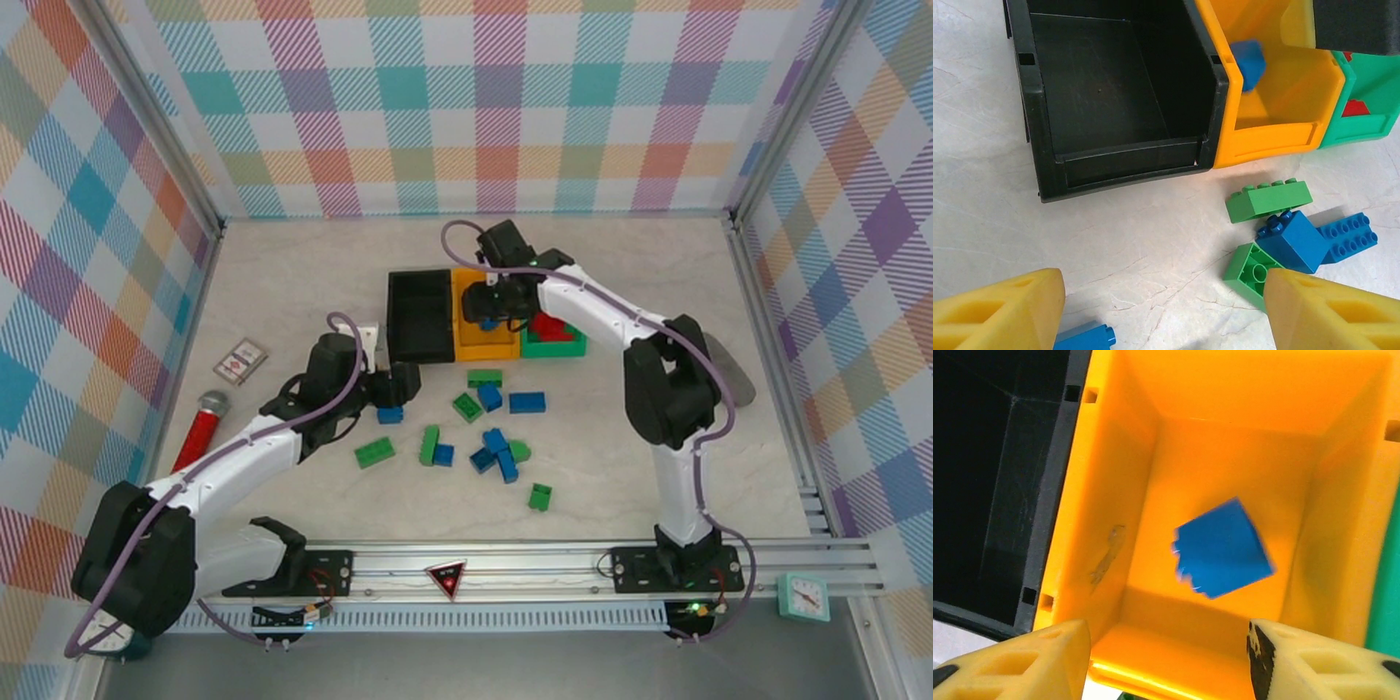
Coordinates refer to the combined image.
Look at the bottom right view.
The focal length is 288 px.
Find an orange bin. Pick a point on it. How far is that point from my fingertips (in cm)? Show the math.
Where the fingertips would meet: pixel (1167, 634), depth ≈ 9.3 cm
Orange bin: pixel (1327, 533), depth ≈ 12.1 cm
Forward = object depth - fingertip depth = 12.1 - 9.3 = 2.8 cm
Right of the fingertips ≈ 6.8 cm
Down from the fingertips ≈ -3.2 cm
Distance = √(forward² + right² + down²) = √(2.8² + 6.8² + (-3.2)²) = 8.0 cm
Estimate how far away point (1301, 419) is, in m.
0.153
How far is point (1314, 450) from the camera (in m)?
0.165
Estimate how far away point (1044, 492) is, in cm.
12.3
